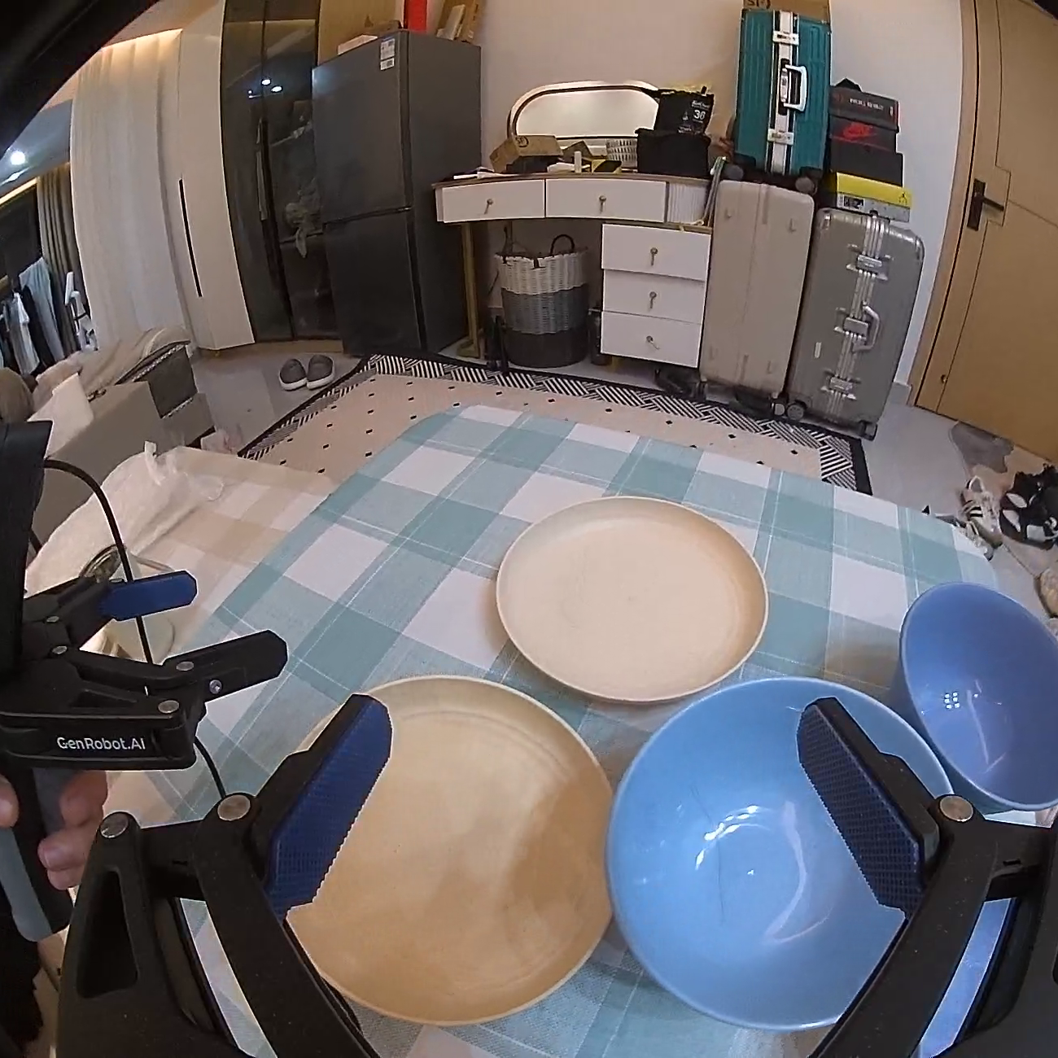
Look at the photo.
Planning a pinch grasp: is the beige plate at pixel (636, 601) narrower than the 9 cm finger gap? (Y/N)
N
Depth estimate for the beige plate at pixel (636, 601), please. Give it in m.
That's 0.349 m.
